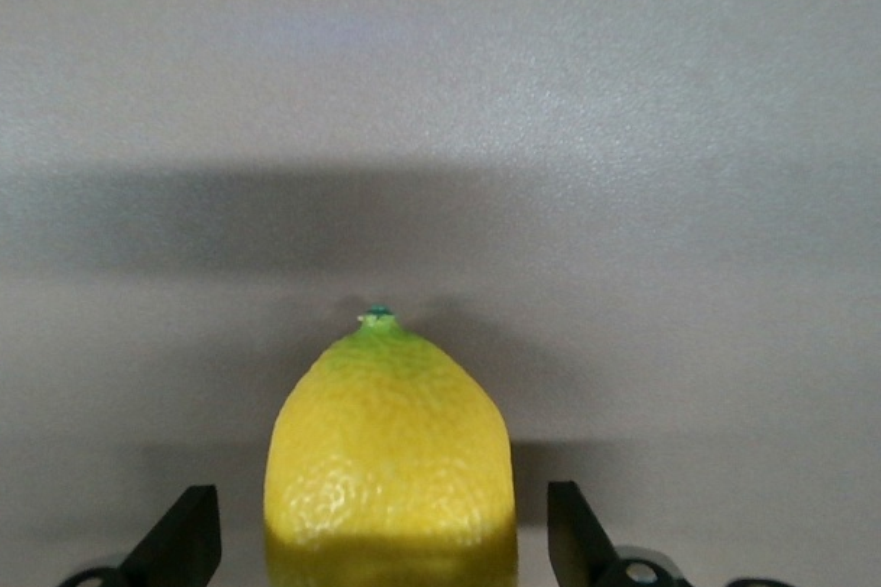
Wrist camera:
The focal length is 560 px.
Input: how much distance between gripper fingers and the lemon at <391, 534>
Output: 0.059 m
